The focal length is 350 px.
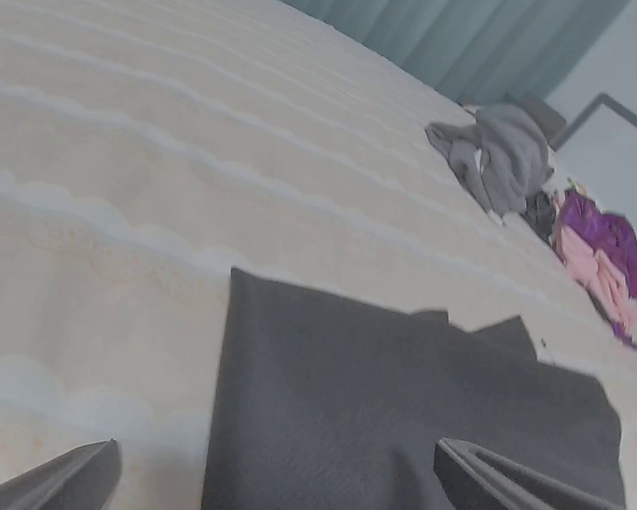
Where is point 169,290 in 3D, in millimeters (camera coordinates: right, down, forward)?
(-58, 13, 126)

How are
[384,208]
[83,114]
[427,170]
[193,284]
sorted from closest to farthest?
1. [193,284]
2. [83,114]
3. [384,208]
4. [427,170]

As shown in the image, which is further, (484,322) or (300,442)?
(484,322)

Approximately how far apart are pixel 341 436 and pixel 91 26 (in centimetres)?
37.3

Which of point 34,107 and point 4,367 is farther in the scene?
point 34,107

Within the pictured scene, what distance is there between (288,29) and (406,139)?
14.89 inches

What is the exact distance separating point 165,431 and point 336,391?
6.3 cm

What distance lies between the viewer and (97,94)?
0.184 m

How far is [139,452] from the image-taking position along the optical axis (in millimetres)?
83

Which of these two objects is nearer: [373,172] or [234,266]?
[234,266]

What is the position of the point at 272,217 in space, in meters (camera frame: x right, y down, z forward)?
(-0.026, -0.021, 0.190)

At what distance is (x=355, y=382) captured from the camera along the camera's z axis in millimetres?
131

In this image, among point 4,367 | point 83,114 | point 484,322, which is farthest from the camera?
point 484,322

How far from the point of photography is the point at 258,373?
4.41 inches

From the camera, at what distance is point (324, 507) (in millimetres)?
86

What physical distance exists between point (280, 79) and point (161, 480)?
1.247 feet

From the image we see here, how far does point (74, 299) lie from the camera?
0.334 ft

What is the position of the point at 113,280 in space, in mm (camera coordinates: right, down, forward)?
(-76, 9, 115)

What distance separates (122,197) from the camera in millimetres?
143

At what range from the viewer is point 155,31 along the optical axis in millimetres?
298

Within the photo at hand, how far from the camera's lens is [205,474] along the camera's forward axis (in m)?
0.088

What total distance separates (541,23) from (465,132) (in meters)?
1.385

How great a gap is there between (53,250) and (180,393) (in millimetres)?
73
